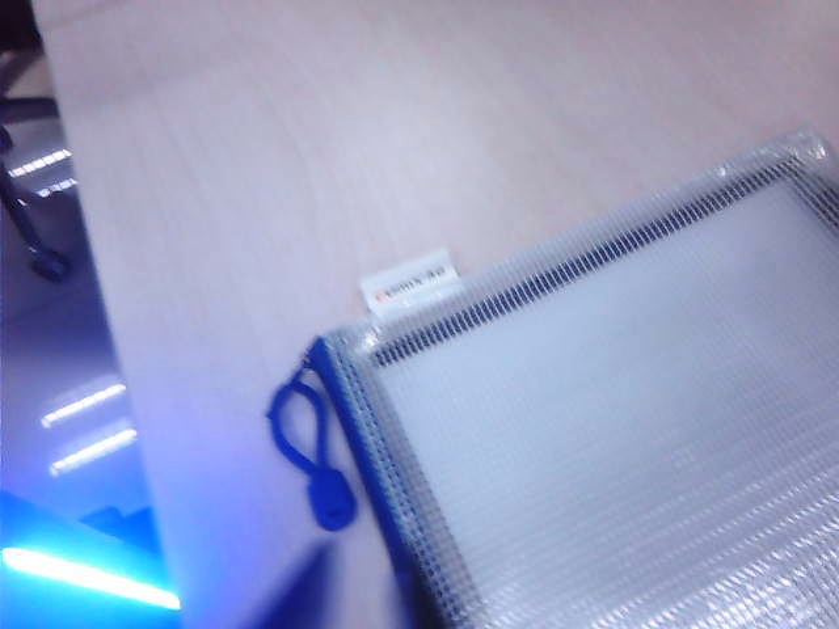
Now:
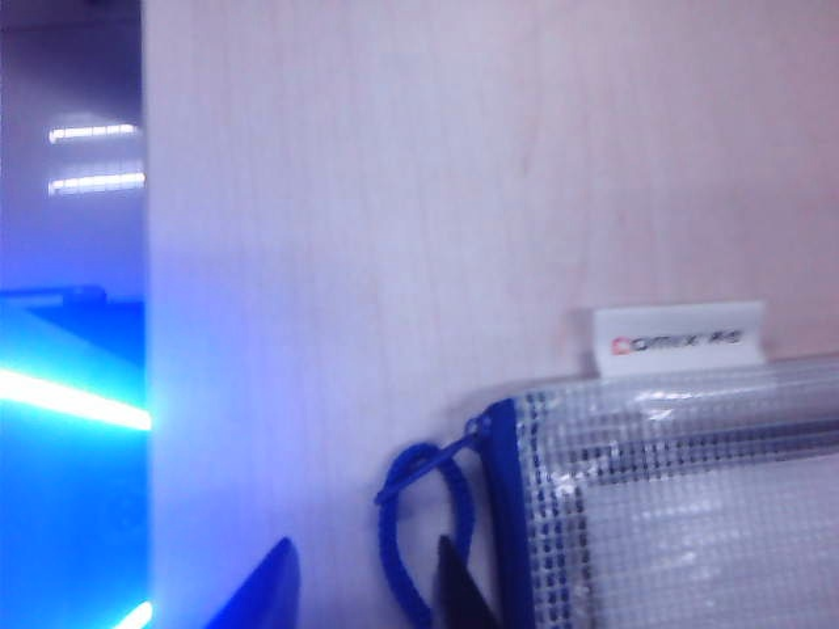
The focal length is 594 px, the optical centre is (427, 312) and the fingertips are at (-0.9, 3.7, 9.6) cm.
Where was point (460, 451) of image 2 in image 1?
[303, 373]
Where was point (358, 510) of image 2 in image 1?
[261, 429]
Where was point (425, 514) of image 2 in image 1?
[299, 420]
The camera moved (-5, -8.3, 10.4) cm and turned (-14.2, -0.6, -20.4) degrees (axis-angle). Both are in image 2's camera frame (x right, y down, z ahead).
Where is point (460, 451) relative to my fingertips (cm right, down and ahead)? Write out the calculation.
Same point in image 1: (303, 373)
Lens distortion: small
Corrected for the turn = (303, 373) rotated by (14.2, 0.6, 20.4) degrees = (320, 181)
Disparity in y = 181 - 451 = -270 px
Pixels from centre = 181 - 312 = -131 px
Depth = (focal length · move down - pixels from centre · move ahead) / disparity = (594 · (-8.3) - (-131) · 10.4) / (-270) = (-4930.2 - (-1362.4)) / (-270) = -3567.8 / (-270) = 13.2 cm
Right of the camera = (x - centre x) · depth / focal length = (460 - 427) · 13.2 / 594 = 0.7 cm
Down from the camera = (y - centre y) · depth / focal length = (451 - 312) · 13.2 / 594 = 3.1 cm
From the fingertips = (right, down, depth) - fingertips = (0.7, 3.1, 13.2) - (-0.9, 3.7, 9.6) = (1.6, -0.6, 3.6) cm
Is that point where the fingertips would close? no
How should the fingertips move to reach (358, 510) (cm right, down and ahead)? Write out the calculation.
Same point in image 1: (261, 429)
Lens distortion: small
Corrected for the turn = (261, 429) rotated by (14.2, 0.6, 20.4) degrees = (264, 220)
Disparity in y = 220 - 510 = -290 px
Pixels from centre = 220 - 312 = -92 px
Depth = (focal length · move down - pixels from centre · move ahead) / disparity = (594 · (-8.3) - (-92) · 10.4) / (-290) = (-4930.2 - (-956.8)) / (-290) = -3973.4 / (-290) = 13.7 cm
Right of the camera = (x - centre x) · depth / focal length = (358 - 427) · 13.7 / 594 = -1.6 cm
Down from the camera = (y - centre y) · depth / focal length = (510 - 312) · 13.7 / 594 = 4.6 cm
From the fingertips = (right, down, depth) - fingertips = (-1.6, 4.6, 13.7) - (-0.9, 3.7, 9.6) = (-0.7, 0.9, 4.1) cm
Is that point where the fingertips would close? no
